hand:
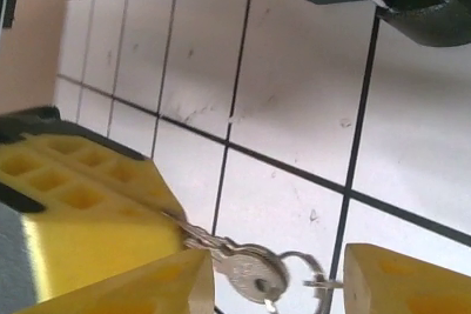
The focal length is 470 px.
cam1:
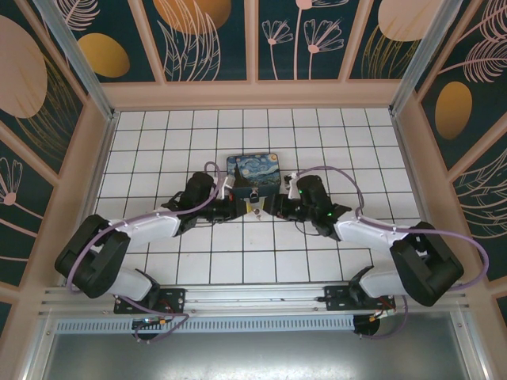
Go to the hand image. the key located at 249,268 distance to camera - 11.8 centimeters
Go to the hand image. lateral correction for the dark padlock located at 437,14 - right
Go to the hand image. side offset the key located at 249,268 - left 0.6 centimeters
